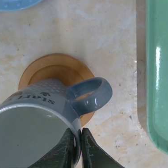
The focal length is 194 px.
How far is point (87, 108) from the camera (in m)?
0.135
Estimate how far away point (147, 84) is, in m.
0.212
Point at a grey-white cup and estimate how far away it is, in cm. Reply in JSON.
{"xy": [28, 130], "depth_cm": 15.9}
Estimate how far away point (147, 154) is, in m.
0.240
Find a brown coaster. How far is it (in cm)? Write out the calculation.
Pixel: (55, 70)
Endpoints: (23, 72), (88, 67)
Size in pixels = sqrt((88 - 23)**2 + (72 - 67)**2) = 65 px
Actual size ~ 7.1 cm
Distance = focal length * actual size / size in pixels = 194 * 7.1 / 65 = 21.2 cm
